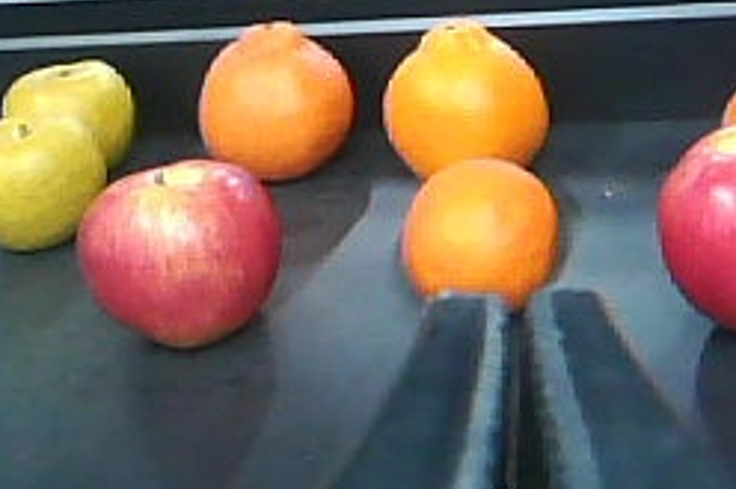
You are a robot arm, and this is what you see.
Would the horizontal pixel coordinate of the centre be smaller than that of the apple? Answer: no
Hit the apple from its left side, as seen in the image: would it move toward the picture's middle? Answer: yes
